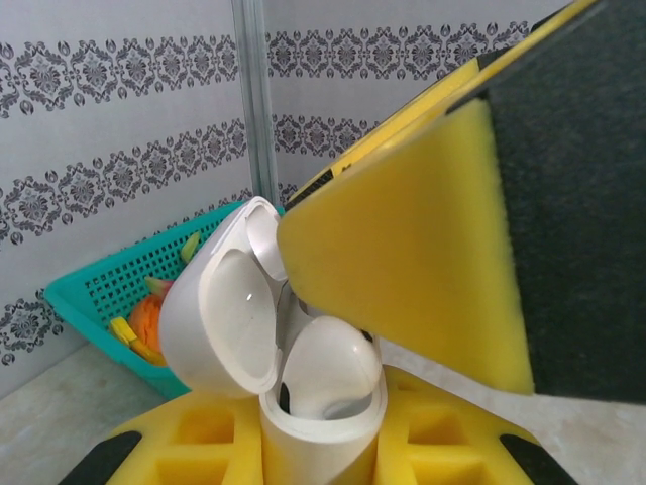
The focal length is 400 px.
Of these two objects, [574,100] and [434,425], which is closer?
[574,100]

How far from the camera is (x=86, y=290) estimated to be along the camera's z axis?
518 mm

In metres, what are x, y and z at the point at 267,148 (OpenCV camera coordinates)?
(-0.091, -0.185, 0.753)

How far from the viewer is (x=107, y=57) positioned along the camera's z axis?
49.5 centimetres

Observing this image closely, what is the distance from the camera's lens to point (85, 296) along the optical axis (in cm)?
51.6

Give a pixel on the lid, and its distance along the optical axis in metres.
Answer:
[216, 325], 0.057 metres

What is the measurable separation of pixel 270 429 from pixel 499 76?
0.057 meters

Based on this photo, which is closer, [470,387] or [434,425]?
[434,425]

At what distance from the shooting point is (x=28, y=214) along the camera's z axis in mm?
456

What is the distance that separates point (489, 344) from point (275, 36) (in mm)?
719

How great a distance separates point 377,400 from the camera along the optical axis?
6.3cm

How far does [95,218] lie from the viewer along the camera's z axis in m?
0.527

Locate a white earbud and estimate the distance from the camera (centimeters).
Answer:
(330, 365), 6.2 centimeters

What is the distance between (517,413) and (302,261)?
1.493 feet

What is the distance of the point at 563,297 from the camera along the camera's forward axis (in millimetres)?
44

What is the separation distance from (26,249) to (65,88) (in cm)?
19.4

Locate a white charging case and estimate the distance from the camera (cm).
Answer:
[321, 430], 5.9 cm

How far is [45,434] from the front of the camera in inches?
16.61

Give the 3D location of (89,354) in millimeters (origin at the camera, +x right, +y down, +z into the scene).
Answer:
(-305, 145, 529)

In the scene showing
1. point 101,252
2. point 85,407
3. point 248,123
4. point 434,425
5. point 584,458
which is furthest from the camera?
point 248,123
